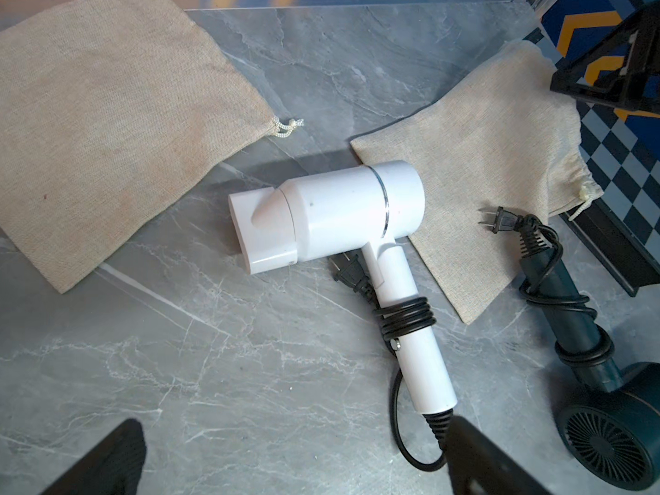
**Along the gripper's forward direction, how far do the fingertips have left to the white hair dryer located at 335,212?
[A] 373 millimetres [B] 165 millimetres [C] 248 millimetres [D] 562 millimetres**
B

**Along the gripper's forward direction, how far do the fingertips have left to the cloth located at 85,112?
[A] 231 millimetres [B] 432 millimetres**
A

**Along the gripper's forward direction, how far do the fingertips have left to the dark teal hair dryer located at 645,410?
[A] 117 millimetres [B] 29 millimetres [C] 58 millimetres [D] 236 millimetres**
A

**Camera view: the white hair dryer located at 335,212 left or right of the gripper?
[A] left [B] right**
B

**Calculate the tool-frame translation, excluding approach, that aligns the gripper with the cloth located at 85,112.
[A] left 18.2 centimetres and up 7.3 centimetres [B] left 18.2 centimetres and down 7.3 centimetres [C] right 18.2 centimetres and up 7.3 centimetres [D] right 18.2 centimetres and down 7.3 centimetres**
A

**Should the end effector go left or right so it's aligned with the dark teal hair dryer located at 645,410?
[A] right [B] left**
A

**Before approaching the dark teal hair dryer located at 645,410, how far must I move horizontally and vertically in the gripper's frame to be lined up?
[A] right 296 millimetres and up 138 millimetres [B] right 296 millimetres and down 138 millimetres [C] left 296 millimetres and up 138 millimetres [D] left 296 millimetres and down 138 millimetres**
B

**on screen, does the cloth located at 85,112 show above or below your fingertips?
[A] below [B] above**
B

